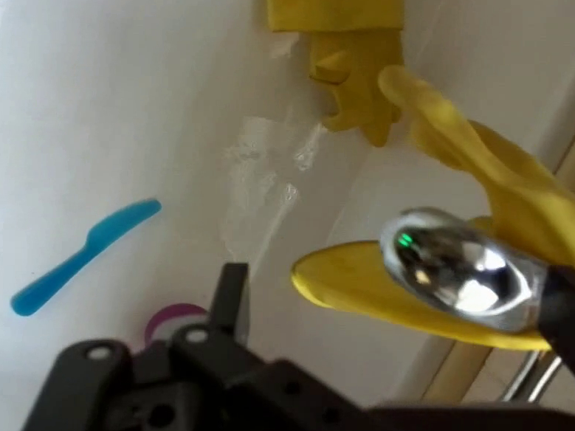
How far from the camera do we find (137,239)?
0.53 m

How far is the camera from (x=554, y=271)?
151 millimetres

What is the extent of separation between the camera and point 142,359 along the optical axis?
11.4 cm

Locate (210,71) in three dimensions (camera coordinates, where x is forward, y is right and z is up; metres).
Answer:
(0.490, -0.069, 0.129)

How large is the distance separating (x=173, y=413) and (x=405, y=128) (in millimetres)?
468

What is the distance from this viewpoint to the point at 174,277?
1.807 feet

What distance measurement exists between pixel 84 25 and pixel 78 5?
0.01 metres

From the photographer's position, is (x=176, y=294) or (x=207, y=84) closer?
(x=207, y=84)

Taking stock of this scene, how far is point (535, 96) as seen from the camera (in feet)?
1.42

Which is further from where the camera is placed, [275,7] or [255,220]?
[255,220]

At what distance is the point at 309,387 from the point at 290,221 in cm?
46.3

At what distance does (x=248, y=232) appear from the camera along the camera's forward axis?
1.804ft

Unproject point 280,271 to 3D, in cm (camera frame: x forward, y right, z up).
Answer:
(57.1, -0.8, -5.9)

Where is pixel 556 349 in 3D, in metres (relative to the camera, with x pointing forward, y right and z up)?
(0.150, 0.075, -0.037)

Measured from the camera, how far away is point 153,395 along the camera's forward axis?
4.36 inches

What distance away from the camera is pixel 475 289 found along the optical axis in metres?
0.17

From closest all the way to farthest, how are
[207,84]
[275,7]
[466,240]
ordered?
[466,240] < [275,7] < [207,84]

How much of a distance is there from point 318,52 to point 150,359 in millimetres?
400

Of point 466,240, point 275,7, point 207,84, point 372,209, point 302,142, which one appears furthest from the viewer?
point 372,209

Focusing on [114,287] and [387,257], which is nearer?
[387,257]

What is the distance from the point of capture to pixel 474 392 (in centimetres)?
44.6

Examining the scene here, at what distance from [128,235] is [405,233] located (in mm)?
403

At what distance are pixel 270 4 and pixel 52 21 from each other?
17.9cm
